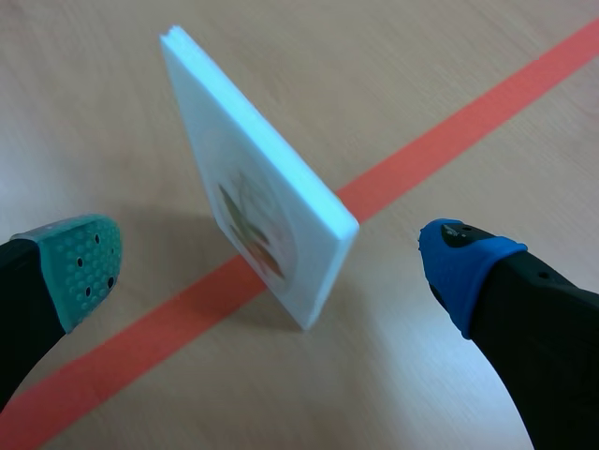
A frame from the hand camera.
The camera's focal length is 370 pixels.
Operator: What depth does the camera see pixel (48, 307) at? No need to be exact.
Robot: 9 centimetres
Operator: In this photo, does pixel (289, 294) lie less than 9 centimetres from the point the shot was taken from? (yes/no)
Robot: no
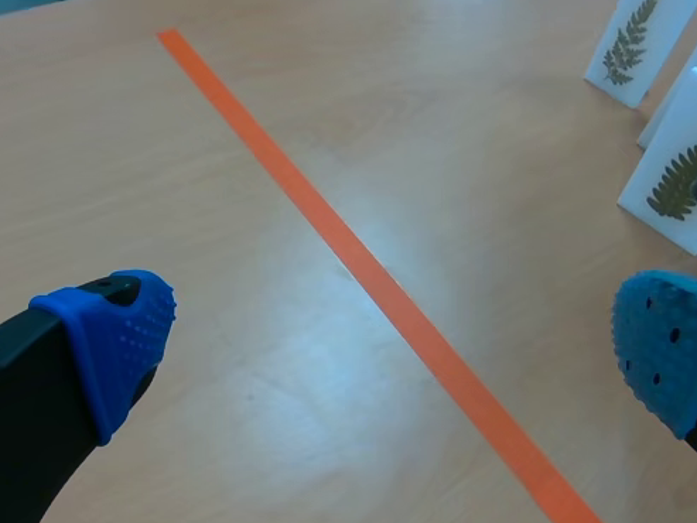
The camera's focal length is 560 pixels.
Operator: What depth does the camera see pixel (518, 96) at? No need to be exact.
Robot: 46 centimetres
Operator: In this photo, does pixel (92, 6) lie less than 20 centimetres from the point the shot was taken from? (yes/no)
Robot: no
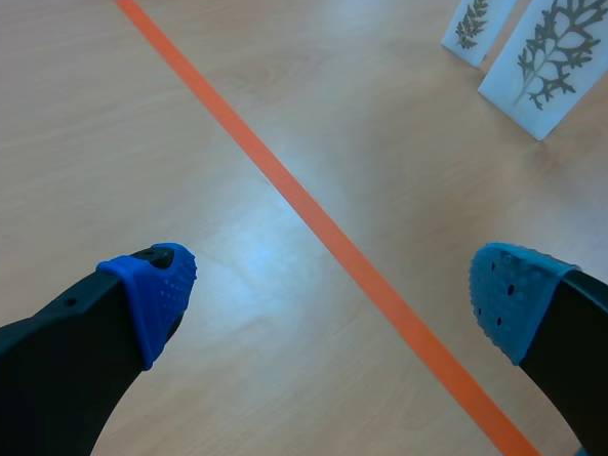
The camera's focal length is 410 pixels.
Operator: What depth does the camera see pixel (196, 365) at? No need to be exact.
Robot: 25 centimetres
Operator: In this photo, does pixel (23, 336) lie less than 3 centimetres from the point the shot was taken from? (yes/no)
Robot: no
